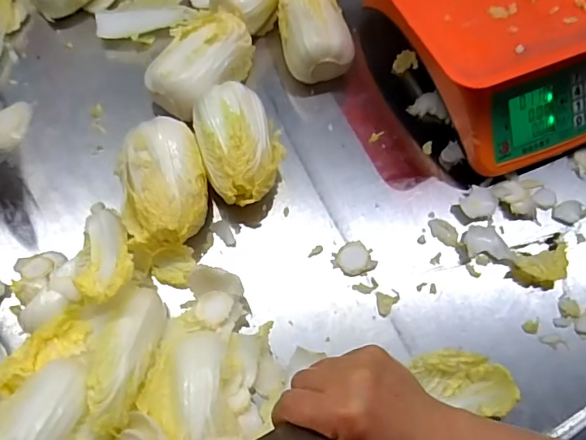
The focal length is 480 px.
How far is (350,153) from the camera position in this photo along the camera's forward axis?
0.545 meters

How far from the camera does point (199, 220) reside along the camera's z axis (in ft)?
1.532

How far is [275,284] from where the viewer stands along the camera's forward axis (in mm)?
481

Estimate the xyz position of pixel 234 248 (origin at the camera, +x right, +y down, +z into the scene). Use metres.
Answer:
(-0.060, 0.029, 0.500)

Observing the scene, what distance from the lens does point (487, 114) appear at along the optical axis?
486 millimetres

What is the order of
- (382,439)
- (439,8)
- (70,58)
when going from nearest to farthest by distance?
1. (382,439)
2. (439,8)
3. (70,58)

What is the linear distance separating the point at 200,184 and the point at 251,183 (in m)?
0.050

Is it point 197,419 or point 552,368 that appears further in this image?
point 552,368

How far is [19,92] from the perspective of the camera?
0.572m

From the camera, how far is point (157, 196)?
455 mm

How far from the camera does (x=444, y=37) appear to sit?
1.523ft

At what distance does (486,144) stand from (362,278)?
189 millimetres

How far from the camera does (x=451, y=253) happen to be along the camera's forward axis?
0.499 m

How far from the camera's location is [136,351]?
0.408 m

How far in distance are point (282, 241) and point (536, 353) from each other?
265mm

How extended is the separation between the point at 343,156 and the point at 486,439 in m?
0.326

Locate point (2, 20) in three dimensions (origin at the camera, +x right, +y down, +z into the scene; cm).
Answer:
(-35.9, -24.6, 60.0)

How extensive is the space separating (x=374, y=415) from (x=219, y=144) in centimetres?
28.7

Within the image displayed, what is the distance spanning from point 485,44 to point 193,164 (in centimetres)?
30.7

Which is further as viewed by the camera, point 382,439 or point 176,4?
point 176,4

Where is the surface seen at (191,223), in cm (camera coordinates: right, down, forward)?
(-9.6, 0.4, 46.0)

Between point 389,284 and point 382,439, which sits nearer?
point 382,439

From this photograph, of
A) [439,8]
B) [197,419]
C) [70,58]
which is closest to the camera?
[197,419]
